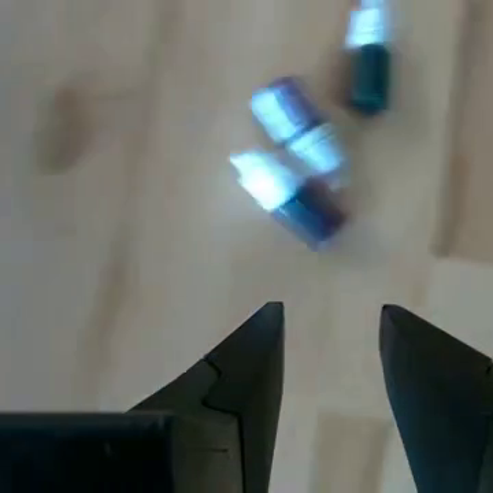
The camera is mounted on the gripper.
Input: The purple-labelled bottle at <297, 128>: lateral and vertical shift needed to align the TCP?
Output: For a straight-on approach to the purple-labelled bottle at <297, 128>, shift the end effector 1.1 cm to the left and 4.1 cm up.
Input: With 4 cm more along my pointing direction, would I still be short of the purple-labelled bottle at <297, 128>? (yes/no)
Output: Yes.
